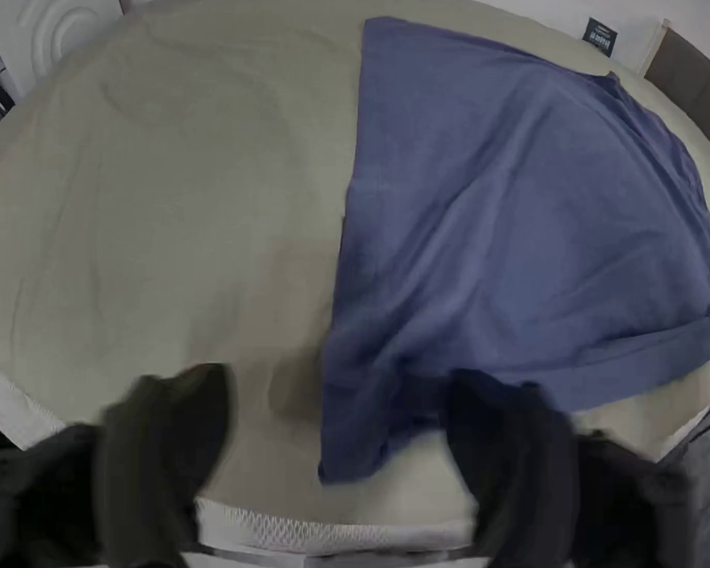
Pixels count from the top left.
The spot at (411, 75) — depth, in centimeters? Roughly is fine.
25 centimeters
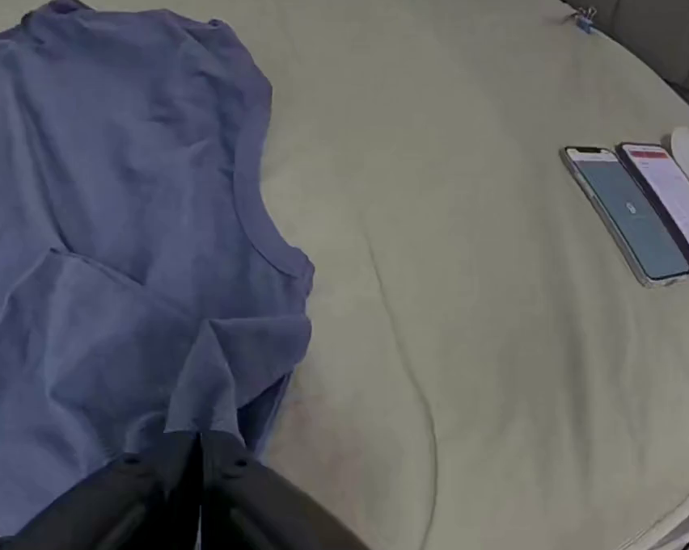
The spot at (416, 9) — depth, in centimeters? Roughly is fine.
53 centimeters
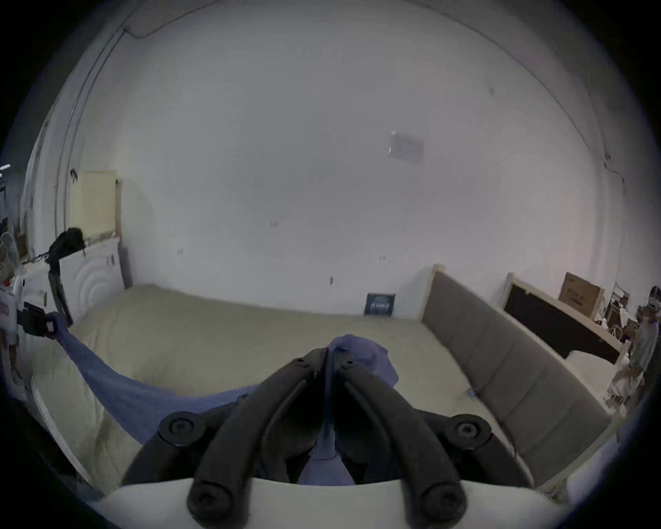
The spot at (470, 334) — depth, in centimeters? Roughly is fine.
62 centimeters
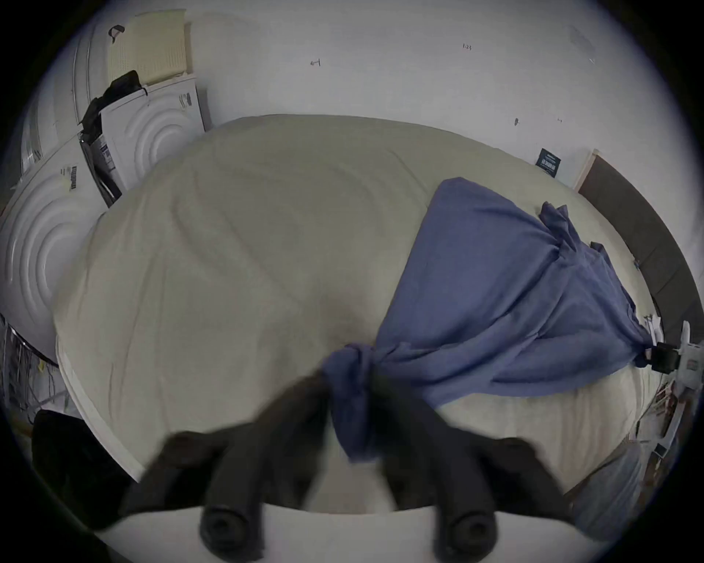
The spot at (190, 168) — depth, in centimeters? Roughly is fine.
36 centimeters
